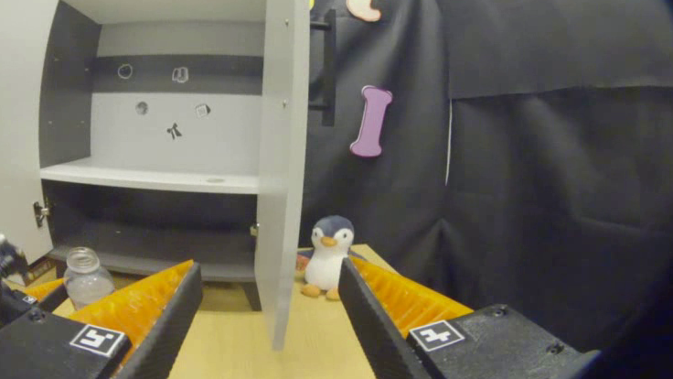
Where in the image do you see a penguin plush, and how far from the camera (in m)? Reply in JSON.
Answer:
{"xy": [327, 256], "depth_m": 0.752}

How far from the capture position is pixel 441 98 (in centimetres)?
115.5

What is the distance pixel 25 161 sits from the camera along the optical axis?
312 millimetres

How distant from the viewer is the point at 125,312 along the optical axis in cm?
8.3

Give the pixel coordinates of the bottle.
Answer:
(86, 277)

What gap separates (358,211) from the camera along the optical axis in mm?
1215

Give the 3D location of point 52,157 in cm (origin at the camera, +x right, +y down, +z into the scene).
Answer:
(-62.0, -5.4, 42.0)

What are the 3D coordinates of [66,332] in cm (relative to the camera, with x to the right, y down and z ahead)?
(-7.8, 5.9, 5.2)

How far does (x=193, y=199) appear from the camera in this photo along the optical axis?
82.6cm

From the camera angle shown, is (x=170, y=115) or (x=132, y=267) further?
(x=170, y=115)

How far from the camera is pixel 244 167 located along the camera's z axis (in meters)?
0.788

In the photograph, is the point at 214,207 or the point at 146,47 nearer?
the point at 146,47

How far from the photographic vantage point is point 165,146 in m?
0.700

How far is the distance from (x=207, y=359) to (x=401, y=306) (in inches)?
21.58

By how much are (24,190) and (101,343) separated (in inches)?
22.59

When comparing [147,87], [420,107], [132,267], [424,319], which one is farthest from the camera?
[420,107]

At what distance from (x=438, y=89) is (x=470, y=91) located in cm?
15.2

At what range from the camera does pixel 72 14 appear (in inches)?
13.44

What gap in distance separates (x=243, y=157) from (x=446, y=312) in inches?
29.88
